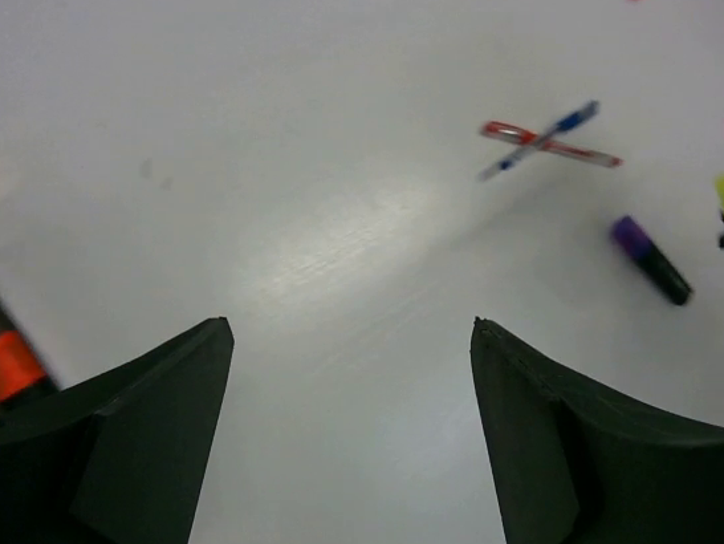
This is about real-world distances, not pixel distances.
Distance (pixel (x=279, y=90), pixel (x=714, y=147)): 0.47 m.
pixel (x=292, y=283) depth (from camera): 0.37 m.
pixel (x=581, y=239) to pixel (x=386, y=413) straight line: 0.24 m.
range delta pixel (x=581, y=239) minus pixel (x=386, y=413): 0.08 m.
camera-to-pixel (x=557, y=202) distance: 0.46 m.
